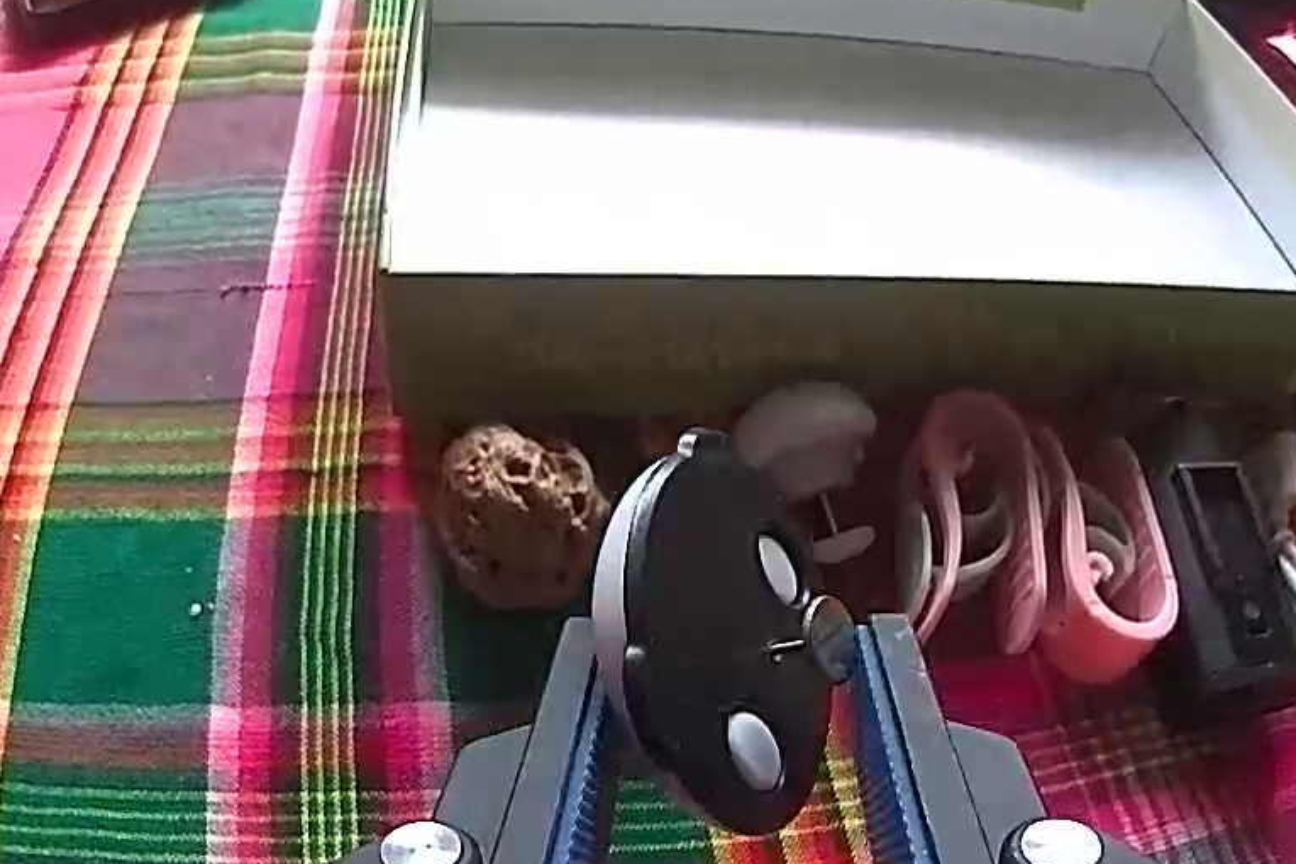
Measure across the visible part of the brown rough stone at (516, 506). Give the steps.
Actual size ≈ 2.7 cm
Edges: (490, 609), (534, 440)
Size in the image = √((534 − 490)² + (609 − 440)²) = 175 px
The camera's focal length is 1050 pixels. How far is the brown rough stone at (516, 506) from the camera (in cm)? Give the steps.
Distance = focal length × actual size ÷ size in the image = 1050 × 2.7 ÷ 175 = 16.2 cm
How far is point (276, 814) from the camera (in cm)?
13.6
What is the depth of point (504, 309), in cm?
17.0
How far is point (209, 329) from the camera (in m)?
0.194
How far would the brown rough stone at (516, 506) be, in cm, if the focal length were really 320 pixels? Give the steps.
Distance = focal length × actual size ÷ size in the image = 320 × 2.7 ÷ 175 = 4.9 cm
